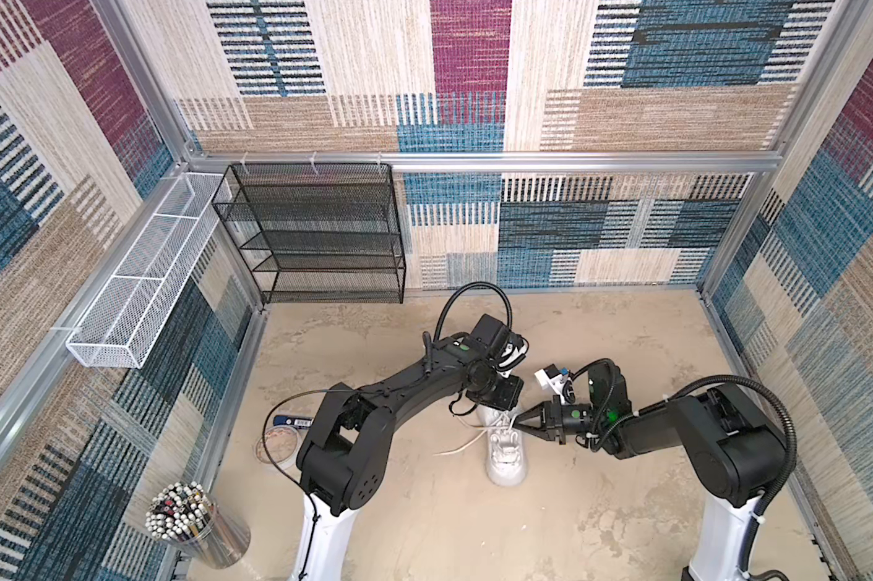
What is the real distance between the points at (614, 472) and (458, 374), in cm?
43.7
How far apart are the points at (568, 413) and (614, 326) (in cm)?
38.9
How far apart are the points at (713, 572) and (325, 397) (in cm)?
56.0
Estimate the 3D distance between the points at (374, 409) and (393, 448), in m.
0.418
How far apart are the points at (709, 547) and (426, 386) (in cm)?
43.3
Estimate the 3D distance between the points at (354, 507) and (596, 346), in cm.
73.7
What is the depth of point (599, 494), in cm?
89.2
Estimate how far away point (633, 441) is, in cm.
74.1
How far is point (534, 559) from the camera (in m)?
0.823
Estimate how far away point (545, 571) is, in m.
0.806
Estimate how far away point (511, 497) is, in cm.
87.8
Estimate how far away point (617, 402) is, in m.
0.810
